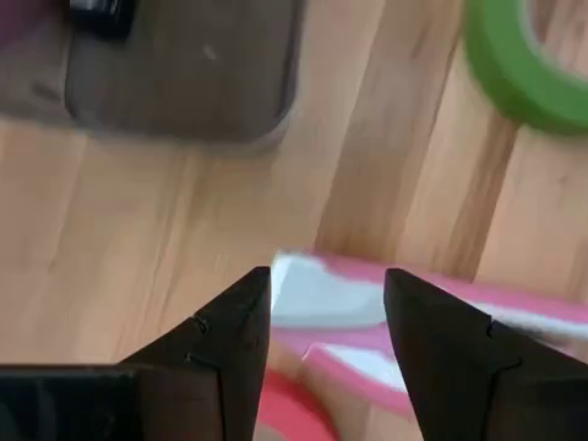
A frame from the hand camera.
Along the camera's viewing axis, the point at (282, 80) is eight inches out.
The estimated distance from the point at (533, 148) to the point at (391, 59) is four inches.
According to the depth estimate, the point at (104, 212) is nine inches from the camera.
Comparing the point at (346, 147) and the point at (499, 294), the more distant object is the point at (346, 147).
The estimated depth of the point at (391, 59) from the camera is nine inches.
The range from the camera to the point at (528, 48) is eight inches.
